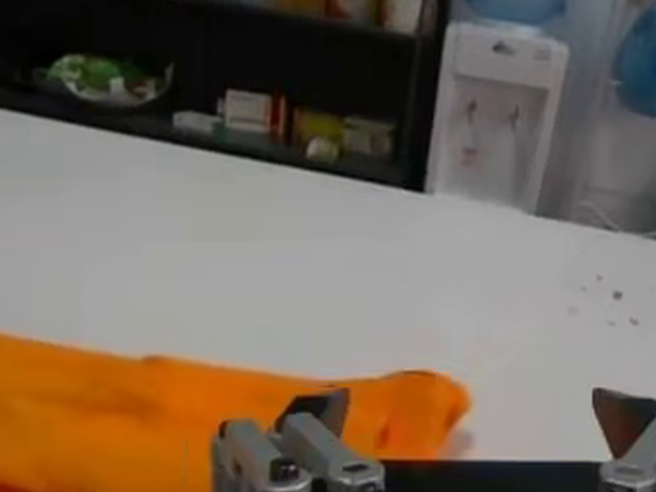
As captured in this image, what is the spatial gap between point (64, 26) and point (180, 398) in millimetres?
2116

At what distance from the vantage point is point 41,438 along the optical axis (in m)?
0.328

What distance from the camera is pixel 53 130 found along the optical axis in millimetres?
782

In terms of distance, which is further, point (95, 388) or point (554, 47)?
point (554, 47)

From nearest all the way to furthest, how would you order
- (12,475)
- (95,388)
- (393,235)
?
(12,475) < (95,388) < (393,235)

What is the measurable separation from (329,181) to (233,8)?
4.147 feet

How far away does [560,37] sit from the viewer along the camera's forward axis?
1661mm

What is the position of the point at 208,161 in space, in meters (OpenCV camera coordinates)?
(-0.127, -0.092, 0.731)

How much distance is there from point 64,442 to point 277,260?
23.6 cm

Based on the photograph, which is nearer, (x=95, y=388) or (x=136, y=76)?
(x=95, y=388)

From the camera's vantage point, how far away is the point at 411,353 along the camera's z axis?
0.421 meters

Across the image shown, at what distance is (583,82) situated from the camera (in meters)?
1.775

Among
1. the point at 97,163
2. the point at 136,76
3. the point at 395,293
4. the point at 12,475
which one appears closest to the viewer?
the point at 12,475

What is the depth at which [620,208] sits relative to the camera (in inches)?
73.88

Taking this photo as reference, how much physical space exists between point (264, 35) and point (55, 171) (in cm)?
143.6

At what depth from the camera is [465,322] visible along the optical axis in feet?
1.509

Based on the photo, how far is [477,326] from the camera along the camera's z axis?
17.93 inches

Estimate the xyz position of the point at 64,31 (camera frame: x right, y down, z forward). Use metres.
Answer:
(-0.820, -0.682, 2.200)

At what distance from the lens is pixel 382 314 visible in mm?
463

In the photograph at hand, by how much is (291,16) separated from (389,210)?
1.246 meters

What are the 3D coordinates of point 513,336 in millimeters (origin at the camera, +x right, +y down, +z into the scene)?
(136, 66, 447)

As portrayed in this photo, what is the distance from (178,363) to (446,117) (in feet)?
4.285
